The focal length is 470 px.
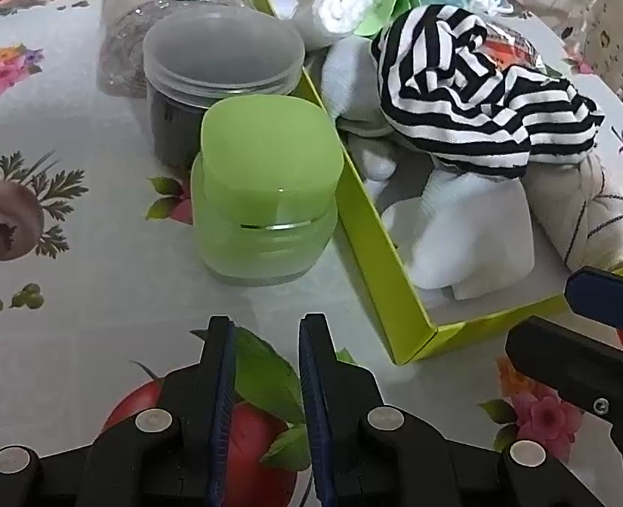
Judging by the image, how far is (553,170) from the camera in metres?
0.203

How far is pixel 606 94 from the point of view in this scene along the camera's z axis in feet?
1.123

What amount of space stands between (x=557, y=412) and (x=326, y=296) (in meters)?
0.117

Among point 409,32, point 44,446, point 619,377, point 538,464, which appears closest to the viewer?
point 538,464

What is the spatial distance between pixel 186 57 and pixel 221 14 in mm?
39

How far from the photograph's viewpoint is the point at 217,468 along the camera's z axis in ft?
0.246

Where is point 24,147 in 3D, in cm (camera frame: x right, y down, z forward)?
(-14.8, -5.3, 20.3)

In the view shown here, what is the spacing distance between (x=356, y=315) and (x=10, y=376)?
139 mm

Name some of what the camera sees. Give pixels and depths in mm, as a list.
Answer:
- green jar (263, 195): 140 mm

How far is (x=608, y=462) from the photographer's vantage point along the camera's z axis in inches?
6.52

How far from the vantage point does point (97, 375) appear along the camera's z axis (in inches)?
6.04

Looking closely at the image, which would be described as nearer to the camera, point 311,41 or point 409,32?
point 409,32

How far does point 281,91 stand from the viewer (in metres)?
0.176

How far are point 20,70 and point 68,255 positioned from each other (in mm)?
153

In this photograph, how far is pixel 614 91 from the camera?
2.621ft

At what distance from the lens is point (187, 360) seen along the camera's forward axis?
0.165 meters

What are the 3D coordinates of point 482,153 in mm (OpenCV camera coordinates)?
(66, -36, 166)

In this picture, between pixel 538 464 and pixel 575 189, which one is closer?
pixel 538 464
